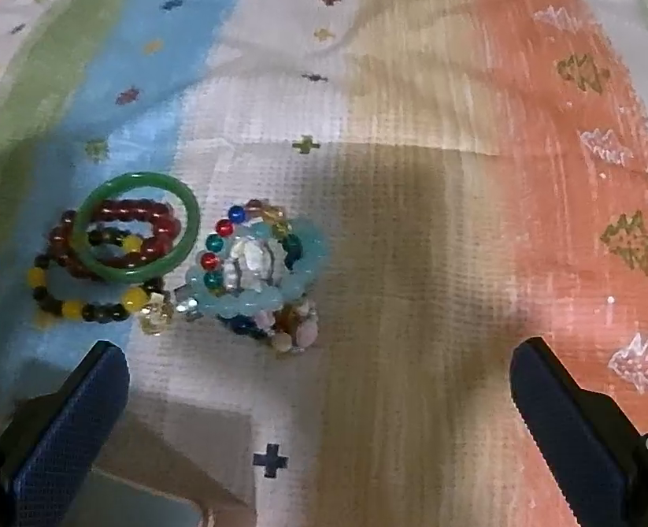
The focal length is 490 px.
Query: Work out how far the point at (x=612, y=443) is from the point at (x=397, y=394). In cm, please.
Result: 14.3 cm.
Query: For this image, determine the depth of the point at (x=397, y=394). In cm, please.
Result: 20.9 cm.
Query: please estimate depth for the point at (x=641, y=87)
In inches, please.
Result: 10.8 in.
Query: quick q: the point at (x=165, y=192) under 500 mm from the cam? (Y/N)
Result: Y.
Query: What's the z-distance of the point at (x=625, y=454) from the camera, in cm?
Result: 6.7 cm.
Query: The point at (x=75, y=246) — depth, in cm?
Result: 24.2 cm.
